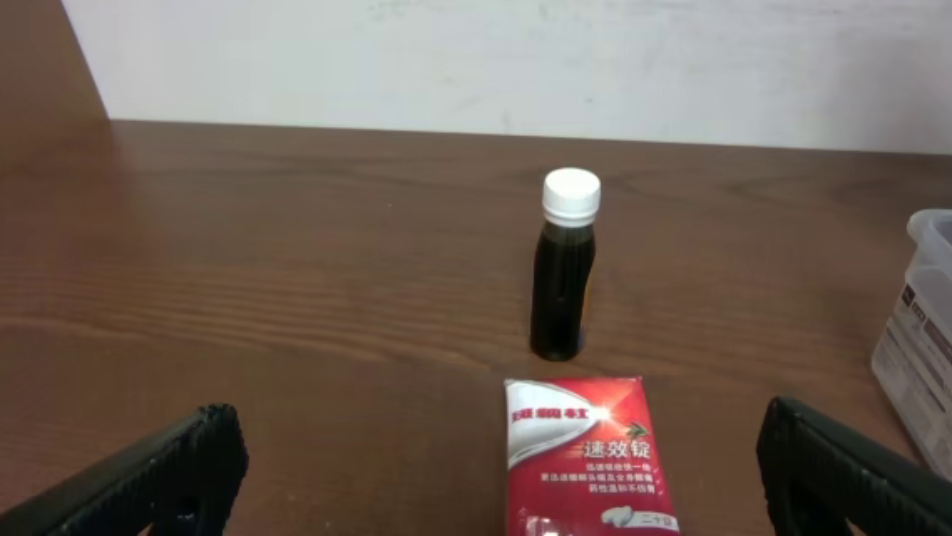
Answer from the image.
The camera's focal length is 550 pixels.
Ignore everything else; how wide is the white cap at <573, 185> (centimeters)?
2.9

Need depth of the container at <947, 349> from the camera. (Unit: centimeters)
26.7

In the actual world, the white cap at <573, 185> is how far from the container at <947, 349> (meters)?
0.202

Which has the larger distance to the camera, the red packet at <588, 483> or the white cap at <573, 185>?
white cap

